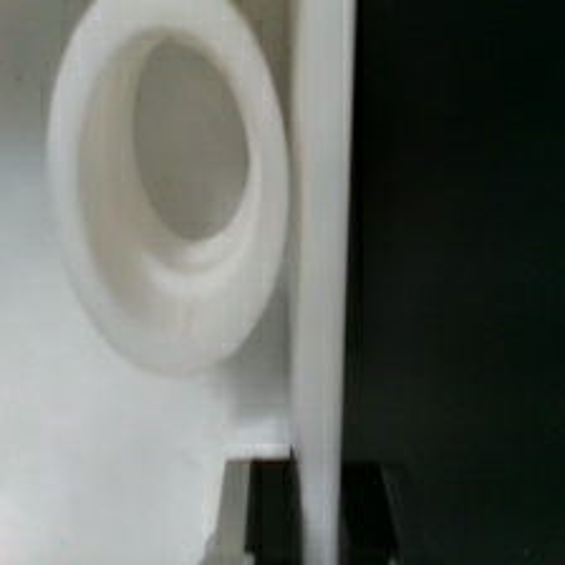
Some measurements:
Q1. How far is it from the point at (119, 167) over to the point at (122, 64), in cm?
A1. Approximately 1.2 cm.

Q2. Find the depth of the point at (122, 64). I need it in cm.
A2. Approximately 6.1 cm.

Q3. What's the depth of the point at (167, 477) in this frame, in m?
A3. Approximately 0.097 m.

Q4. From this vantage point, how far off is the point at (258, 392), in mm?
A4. Approximately 96 mm.

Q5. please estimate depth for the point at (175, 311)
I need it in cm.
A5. Approximately 6.5 cm.

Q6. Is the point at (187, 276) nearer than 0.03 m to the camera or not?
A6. No.

